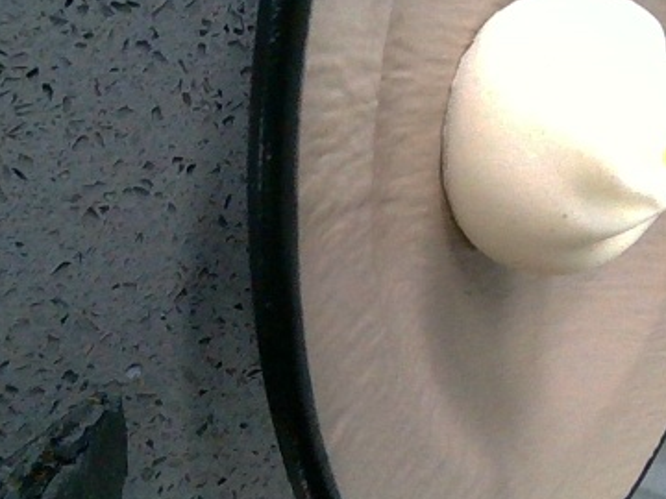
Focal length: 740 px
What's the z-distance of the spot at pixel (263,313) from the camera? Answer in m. 0.079 meters
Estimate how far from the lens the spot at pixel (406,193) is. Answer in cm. 13.9 centimeters
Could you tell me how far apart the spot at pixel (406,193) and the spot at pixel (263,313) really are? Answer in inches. 2.6 inches
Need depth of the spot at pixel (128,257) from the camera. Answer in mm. 122 millimeters
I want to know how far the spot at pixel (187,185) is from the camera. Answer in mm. 128 millimeters
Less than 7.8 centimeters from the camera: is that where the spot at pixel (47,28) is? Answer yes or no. no
